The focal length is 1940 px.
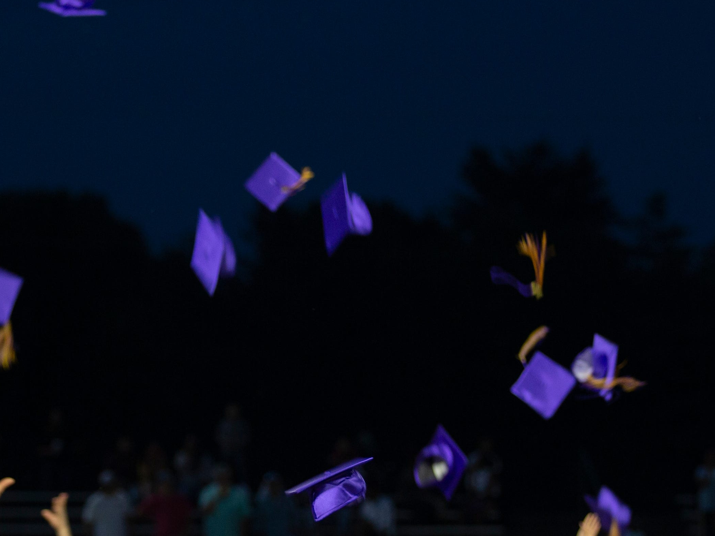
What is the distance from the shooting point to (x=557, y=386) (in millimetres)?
12252

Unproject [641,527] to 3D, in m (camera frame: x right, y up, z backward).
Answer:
(3.59, -3.28, -24.51)

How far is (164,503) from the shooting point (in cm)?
2218

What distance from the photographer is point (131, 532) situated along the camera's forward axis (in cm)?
2263

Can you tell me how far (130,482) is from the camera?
26838 mm

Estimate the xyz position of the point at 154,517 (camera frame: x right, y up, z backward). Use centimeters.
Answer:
(-237, -290, -2245)

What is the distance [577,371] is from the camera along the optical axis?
1597 centimetres

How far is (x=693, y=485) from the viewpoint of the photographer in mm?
27574

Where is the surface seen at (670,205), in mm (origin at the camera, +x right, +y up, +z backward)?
(5678, 1132, -35618)

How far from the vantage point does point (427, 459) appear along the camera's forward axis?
20.8 meters

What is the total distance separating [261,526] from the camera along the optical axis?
23006mm

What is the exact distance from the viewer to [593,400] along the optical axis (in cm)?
2881
